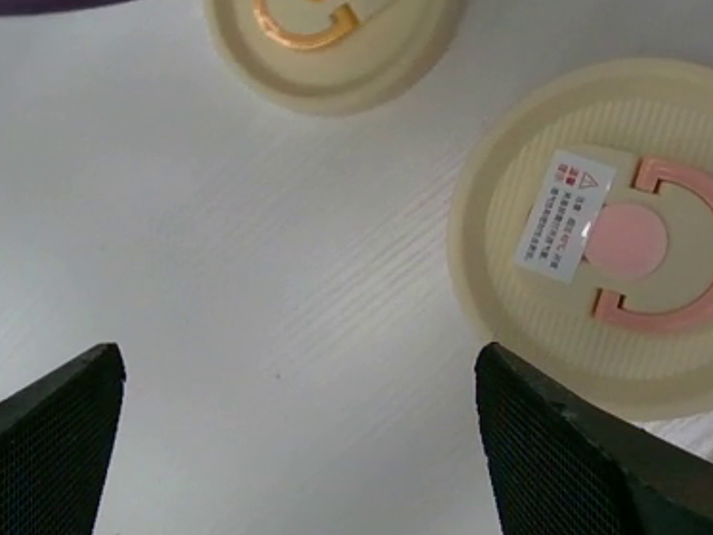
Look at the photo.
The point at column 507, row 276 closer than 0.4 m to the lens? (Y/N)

Y

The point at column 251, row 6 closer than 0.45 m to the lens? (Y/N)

Y

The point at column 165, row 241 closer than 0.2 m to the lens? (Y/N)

N

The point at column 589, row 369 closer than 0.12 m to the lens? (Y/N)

N

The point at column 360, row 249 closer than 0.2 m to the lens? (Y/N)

N

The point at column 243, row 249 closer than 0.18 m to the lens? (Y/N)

N

